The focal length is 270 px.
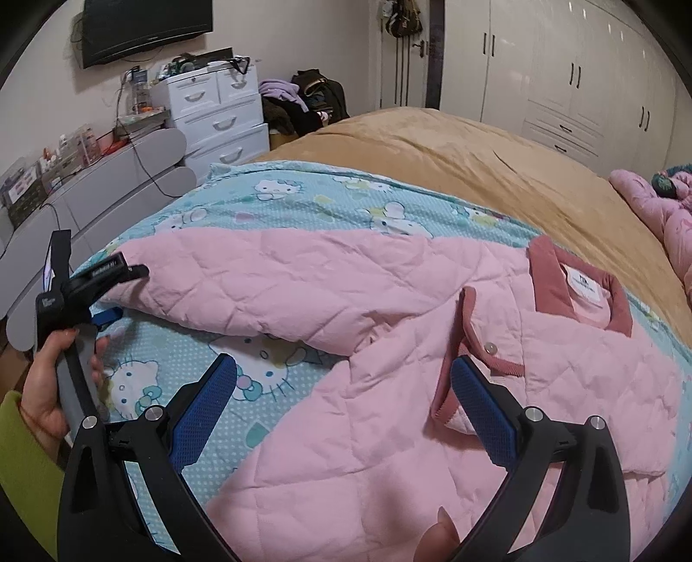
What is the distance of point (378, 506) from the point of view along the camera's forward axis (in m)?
0.14

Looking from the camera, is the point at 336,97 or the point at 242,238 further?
the point at 336,97

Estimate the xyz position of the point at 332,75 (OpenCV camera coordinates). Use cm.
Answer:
(-11.5, -201.3, 198.3)

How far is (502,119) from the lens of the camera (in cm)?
167.8

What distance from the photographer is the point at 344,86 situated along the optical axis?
2205 mm

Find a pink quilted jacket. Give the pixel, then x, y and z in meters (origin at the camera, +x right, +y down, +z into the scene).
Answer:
(389, 346), at (0.040, 0.054, 0.224)

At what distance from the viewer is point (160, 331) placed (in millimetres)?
264

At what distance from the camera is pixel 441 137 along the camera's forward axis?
2.698ft

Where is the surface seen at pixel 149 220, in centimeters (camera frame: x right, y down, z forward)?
(-40.7, -13.3, 43.5)

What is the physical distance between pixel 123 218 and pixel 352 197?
0.97m

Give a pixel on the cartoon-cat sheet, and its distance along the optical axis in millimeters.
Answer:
(303,203), 427 millimeters

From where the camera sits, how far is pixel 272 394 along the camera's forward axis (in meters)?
0.22

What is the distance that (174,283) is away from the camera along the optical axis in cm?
27.0

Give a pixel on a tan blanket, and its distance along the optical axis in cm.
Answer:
[454,164], 60.3 cm

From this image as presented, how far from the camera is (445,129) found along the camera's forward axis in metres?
0.94

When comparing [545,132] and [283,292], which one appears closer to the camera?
[283,292]

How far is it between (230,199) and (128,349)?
31.5cm

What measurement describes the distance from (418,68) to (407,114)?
5.396 feet

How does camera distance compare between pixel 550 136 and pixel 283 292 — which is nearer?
pixel 283 292

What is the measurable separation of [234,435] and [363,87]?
11.007 feet

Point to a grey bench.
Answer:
(108, 195)
